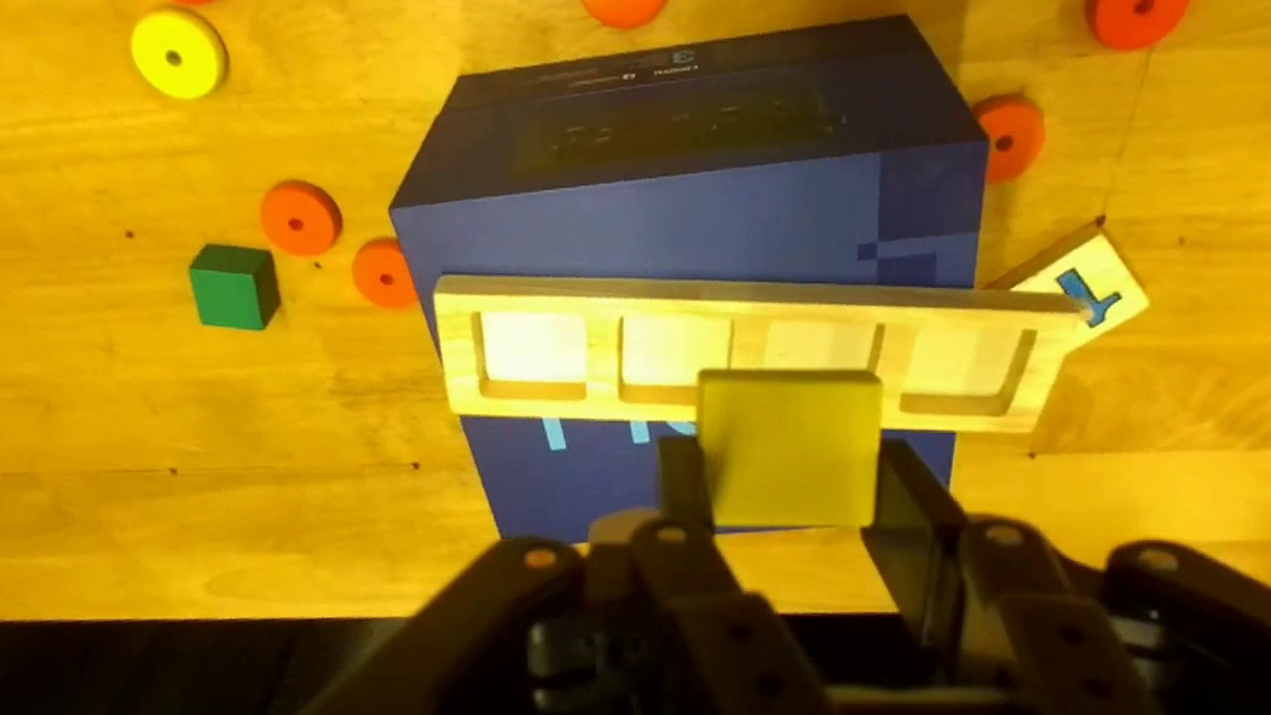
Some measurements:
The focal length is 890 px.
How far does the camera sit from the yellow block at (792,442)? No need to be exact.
0.16 m.
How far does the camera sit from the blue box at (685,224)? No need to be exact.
0.29 m.
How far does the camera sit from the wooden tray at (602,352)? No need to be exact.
0.31 m.
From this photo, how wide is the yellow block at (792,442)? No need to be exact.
0.03 m.
